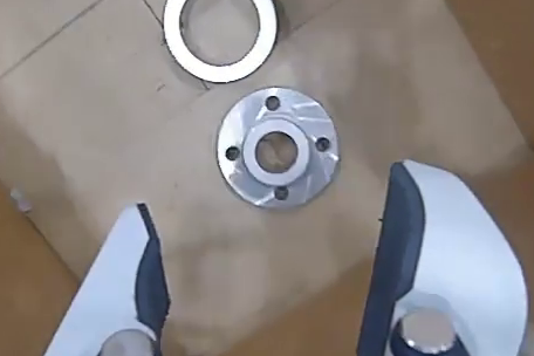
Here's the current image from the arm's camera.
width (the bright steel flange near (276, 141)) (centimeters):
5.8
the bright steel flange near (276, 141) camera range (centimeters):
27.9
